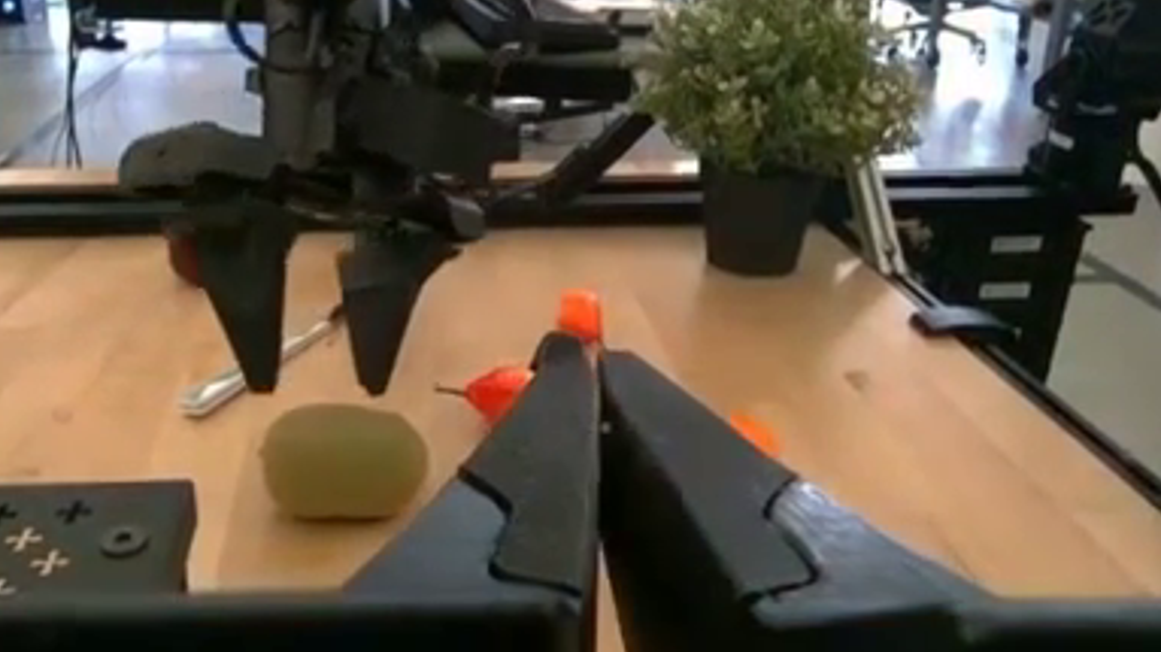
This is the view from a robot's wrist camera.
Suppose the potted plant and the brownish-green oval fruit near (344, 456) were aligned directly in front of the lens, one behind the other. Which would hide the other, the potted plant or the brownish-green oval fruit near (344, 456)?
the brownish-green oval fruit
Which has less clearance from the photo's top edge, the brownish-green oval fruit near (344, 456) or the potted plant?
the potted plant
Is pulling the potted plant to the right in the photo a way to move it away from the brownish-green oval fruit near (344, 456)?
yes
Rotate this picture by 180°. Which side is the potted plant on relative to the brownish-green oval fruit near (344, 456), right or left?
left
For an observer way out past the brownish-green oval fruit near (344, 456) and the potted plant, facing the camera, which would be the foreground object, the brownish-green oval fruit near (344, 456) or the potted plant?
the potted plant
